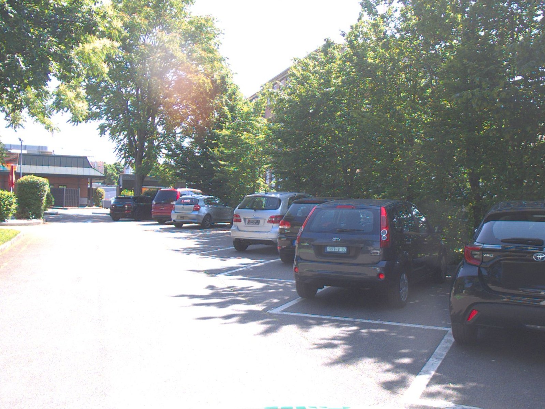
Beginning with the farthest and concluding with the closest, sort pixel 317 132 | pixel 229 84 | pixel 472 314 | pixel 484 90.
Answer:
1. pixel 229 84
2. pixel 317 132
3. pixel 484 90
4. pixel 472 314

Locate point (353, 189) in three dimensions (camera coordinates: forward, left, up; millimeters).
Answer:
(17055, -2512, 437)

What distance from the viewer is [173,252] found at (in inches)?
599

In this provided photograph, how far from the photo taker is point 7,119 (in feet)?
68.0

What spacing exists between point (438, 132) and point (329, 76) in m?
5.96

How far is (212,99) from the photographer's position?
35.9 metres

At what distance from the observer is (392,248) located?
7459 millimetres

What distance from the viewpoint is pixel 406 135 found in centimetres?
1241

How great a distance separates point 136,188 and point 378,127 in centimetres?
2852

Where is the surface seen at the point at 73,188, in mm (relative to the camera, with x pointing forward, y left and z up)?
(60544, 21825, 1667)

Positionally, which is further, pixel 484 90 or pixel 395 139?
pixel 395 139

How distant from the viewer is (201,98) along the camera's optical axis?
1381 inches

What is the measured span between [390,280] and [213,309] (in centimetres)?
245

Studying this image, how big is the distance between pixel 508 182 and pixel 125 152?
31.9m

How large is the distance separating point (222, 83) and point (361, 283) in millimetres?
30318

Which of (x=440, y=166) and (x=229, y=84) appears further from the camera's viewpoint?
(x=229, y=84)

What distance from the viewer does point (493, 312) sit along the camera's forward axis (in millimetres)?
5403

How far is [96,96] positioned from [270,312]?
1392 inches

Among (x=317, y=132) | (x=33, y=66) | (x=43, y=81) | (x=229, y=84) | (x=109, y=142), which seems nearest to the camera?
(x=33, y=66)

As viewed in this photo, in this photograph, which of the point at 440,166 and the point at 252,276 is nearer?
the point at 252,276

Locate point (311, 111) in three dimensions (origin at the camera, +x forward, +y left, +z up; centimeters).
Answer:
(1678, -118, 270)

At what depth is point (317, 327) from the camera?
268 inches

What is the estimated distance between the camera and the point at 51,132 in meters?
22.6
